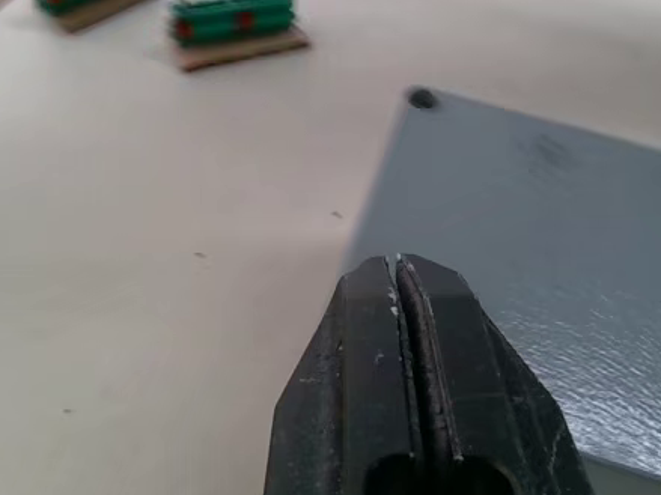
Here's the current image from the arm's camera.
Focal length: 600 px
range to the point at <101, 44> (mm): 225
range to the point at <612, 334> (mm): 106
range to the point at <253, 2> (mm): 218
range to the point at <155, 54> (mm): 224
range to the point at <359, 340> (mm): 71
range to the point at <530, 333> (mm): 104
